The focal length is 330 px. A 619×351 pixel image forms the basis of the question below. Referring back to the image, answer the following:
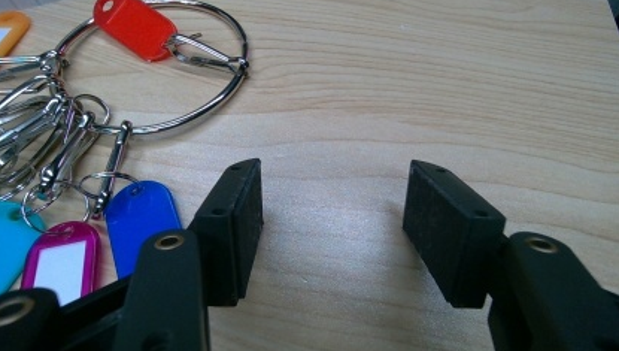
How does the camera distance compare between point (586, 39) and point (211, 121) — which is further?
point (586, 39)

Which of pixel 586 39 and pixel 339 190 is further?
pixel 586 39

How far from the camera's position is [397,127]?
0.431 feet

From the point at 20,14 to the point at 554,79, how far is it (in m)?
0.258

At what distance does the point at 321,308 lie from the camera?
0.322ft

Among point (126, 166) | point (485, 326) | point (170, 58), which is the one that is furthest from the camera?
point (170, 58)

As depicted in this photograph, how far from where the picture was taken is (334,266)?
0.104m

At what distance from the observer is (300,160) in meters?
0.123

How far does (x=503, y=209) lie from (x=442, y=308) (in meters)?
0.043

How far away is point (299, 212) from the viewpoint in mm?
113

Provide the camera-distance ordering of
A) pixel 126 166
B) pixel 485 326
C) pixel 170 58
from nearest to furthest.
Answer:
pixel 485 326 < pixel 126 166 < pixel 170 58

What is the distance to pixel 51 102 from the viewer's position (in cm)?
12.3

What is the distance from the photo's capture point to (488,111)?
137 millimetres

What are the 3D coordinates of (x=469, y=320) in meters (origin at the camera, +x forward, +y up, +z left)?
(0.098, -0.044, -0.048)

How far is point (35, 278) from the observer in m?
0.094

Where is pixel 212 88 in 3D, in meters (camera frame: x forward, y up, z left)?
(0.139, 0.037, 0.042)

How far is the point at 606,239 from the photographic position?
4.37 inches

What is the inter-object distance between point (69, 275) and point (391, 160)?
4.40 inches

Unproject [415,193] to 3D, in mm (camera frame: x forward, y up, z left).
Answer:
(90, -5, -29)

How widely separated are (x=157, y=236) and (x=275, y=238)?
0.047 metres

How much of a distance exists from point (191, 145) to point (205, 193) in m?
0.022

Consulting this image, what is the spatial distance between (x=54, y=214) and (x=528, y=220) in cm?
16.5

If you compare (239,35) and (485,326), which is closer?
(485,326)
